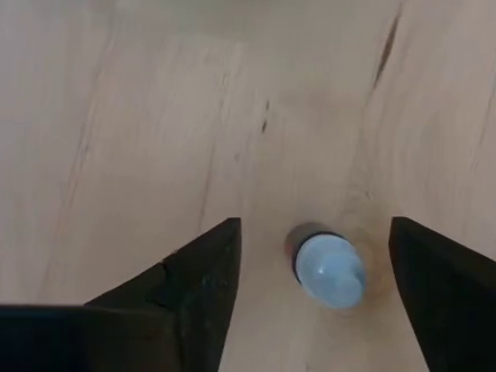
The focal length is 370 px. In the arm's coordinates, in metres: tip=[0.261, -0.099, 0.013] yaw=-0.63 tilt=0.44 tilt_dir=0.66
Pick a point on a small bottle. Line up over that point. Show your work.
Small bottle: pixel (328, 265)
Going straight down, the gripper lands at: (293, 229)
Gap right in the picture ≈ 0.005 m
Gap up in the picture ≈ -0.007 m
Picture right, in the arm's axes = (cos(yaw), sin(yaw)) = (cos(-0.63), sin(-0.63)) = (0.808, -0.589)
Picture up, in the arm's axes = (-sin(yaw), cos(yaw)) = (0.589, 0.808)
Move = gap right × picture right + gap up × picture up = 0.005 × (0.808, -0.589) + (-0.007) × (0.589, 0.808) = (0.000, -0.009) m
New position = tip + move = (0.261, -0.099) + (0.000, -0.009) = (0.261, -0.108) m
Distance to move = √(0.000² + (-0.009)²) = 0.009 m
Already lined up (within 0.02 m)? 0.009 < 0.02, so yes
